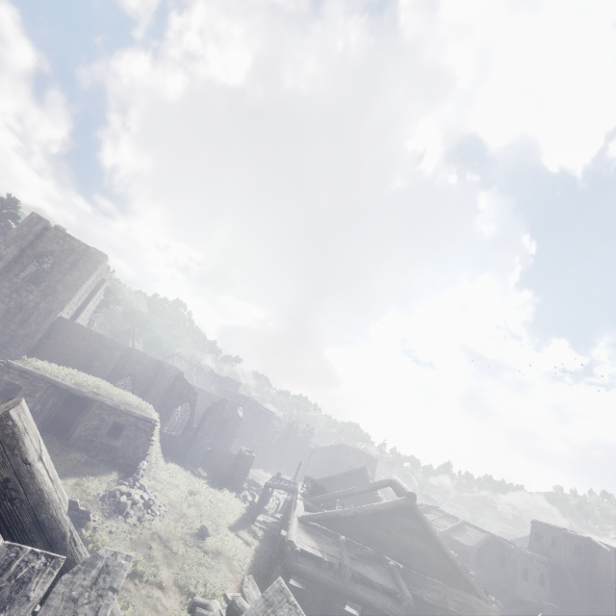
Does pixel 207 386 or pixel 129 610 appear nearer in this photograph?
pixel 129 610

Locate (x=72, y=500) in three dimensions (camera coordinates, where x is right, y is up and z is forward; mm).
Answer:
(-9234, -7535, 12086)

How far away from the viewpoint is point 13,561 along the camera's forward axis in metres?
1.91

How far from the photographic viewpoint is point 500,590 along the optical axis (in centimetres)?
2619

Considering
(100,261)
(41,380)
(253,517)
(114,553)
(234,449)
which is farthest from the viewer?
(234,449)

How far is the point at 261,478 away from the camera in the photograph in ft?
145

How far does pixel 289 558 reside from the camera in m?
11.2

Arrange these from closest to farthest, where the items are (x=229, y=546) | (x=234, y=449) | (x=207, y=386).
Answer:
(x=229, y=546) < (x=234, y=449) < (x=207, y=386)

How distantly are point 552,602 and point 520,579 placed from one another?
40.7 feet

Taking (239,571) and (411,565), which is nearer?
(411,565)

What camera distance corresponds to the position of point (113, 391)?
19047 mm

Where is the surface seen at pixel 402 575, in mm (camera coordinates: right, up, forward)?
(3985, -11226, 12945)

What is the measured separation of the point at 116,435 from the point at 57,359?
305 inches

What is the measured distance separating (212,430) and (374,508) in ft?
60.0

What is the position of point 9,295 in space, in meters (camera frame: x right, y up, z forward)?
(-22.18, 0.89, 22.86)

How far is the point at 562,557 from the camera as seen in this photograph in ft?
95.9

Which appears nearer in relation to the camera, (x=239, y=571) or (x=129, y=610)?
(x=129, y=610)

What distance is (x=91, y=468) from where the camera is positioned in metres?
15.7

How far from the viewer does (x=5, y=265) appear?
74.9 ft

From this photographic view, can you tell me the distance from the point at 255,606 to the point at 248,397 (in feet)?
167

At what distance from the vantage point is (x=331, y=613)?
39.3ft

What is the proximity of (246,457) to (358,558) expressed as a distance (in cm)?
1832

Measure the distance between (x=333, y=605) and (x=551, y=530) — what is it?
32.8 m
